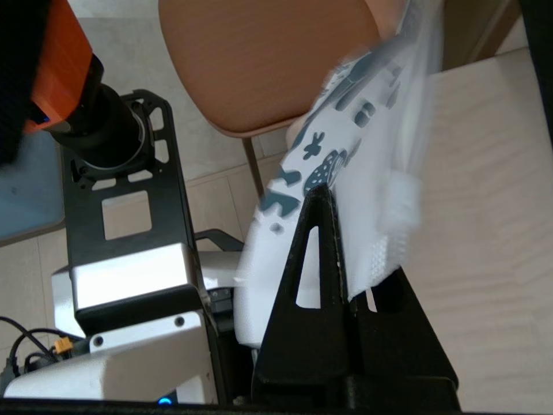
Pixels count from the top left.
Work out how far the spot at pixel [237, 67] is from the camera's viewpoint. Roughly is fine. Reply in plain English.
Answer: The z-distance from the camera to the spot at pixel [237, 67] is 70 cm.
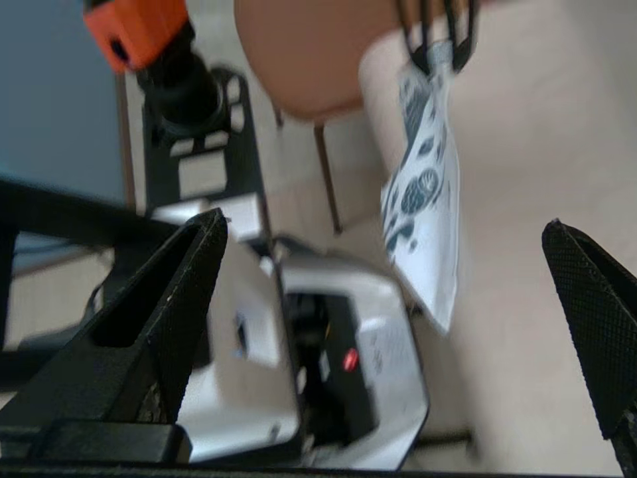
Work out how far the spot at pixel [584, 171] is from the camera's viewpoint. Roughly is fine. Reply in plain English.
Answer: The z-distance from the camera to the spot at pixel [584, 171] is 32 cm.
